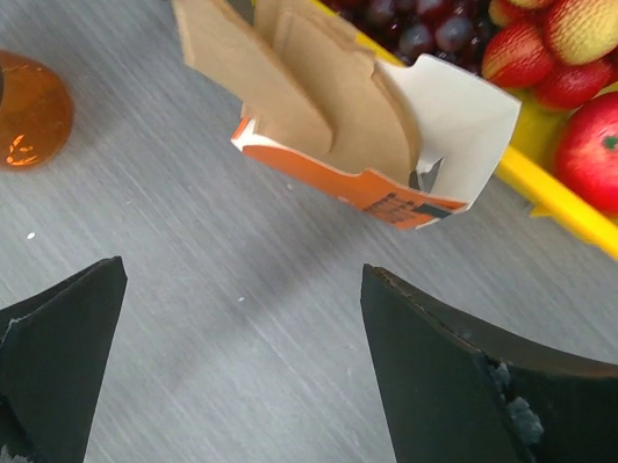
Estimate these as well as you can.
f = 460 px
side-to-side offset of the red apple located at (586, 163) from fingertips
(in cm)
19.9 centimetres right.
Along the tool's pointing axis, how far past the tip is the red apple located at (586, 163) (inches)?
4.4 inches.
